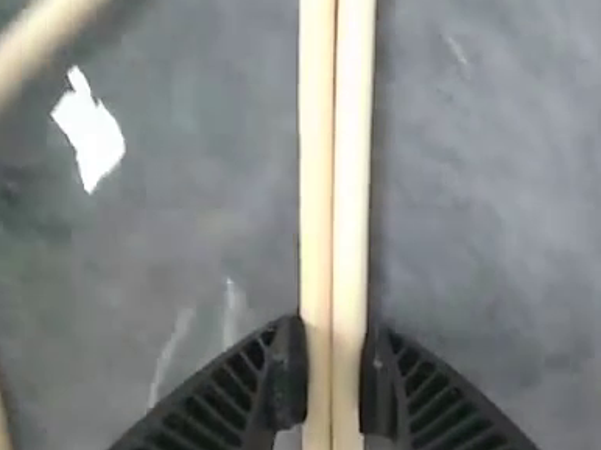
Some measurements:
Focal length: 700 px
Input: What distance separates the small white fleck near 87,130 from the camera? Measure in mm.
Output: 134 mm
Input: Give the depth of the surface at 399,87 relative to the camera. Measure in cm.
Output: 11.7 cm
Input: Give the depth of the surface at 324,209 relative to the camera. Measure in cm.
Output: 12.9 cm
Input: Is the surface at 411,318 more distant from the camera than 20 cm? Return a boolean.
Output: False
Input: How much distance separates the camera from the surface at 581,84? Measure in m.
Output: 0.111 m
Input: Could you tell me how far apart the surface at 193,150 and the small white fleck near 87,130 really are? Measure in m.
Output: 0.019 m
